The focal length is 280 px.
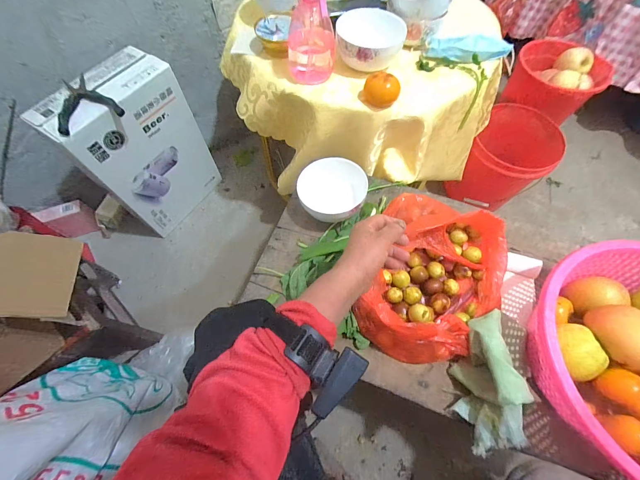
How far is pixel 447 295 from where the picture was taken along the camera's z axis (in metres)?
0.468

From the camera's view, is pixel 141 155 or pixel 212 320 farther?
pixel 141 155

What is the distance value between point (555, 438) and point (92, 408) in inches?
25.36

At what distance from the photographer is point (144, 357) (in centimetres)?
65.0

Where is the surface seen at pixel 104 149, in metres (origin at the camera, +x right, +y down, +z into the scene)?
(-0.458, -0.191, 0.599)

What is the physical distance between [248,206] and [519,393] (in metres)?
0.829

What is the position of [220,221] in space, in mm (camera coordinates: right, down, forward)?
(-322, -61, 914)

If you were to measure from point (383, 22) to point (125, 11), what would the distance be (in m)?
0.594

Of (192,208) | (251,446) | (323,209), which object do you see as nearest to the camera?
(251,446)

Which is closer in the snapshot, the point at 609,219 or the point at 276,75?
the point at 276,75

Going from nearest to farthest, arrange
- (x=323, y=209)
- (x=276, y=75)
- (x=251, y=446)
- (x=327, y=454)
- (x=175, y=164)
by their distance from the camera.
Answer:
(x=251, y=446) < (x=323, y=209) < (x=276, y=75) < (x=327, y=454) < (x=175, y=164)

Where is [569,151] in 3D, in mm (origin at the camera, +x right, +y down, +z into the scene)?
(946, -334, 1068)

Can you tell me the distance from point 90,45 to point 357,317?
2.923 feet

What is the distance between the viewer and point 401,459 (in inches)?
25.22

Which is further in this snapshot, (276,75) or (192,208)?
(192,208)

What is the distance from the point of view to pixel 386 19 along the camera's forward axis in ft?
1.749

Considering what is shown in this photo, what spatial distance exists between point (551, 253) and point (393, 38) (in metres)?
0.501

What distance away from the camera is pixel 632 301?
1.381 ft

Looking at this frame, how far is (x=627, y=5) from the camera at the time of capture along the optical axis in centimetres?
88.6

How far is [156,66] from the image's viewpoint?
24.60 inches

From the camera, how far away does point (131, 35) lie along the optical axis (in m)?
0.696

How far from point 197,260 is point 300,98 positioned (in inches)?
22.43

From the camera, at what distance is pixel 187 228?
0.882 m
